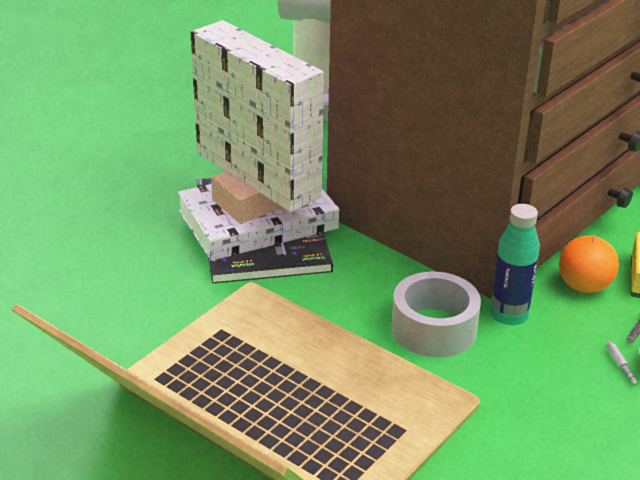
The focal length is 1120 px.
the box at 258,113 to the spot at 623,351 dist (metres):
0.52
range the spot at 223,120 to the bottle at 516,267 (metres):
0.41
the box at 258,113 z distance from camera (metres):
1.36
